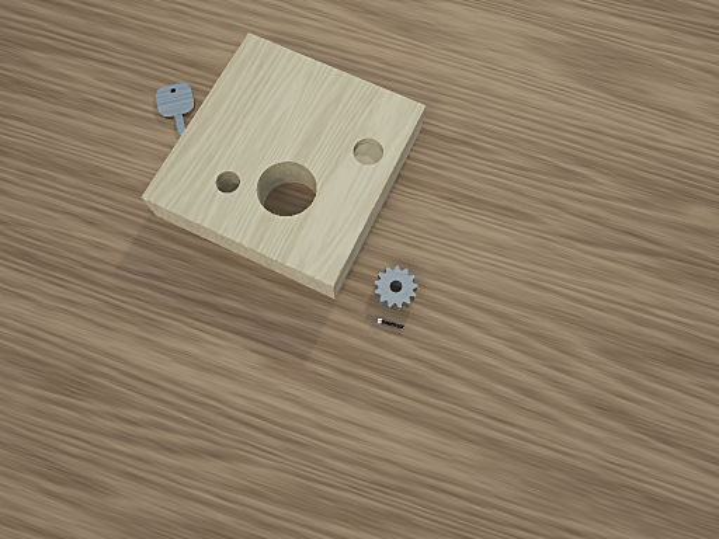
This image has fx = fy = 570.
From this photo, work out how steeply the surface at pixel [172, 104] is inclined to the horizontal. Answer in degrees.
0 deg
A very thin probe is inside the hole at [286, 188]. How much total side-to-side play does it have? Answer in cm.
3.9 cm
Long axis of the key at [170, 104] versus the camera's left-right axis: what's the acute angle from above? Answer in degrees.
75 deg
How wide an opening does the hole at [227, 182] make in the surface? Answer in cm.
1.6 cm
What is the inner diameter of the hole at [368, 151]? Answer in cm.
2.0 cm
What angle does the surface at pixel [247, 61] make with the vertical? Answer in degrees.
90 deg
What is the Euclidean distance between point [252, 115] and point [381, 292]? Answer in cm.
14.8 cm
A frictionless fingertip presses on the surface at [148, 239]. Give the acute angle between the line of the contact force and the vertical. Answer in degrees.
0 deg
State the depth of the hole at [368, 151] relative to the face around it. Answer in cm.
0.7 cm
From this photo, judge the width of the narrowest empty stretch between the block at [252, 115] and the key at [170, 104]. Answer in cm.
0.9 cm
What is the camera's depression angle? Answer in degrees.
72 deg
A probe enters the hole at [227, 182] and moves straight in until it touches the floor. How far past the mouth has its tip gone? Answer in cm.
1.8 cm
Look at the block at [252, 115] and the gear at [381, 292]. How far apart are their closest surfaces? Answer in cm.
2.0 cm
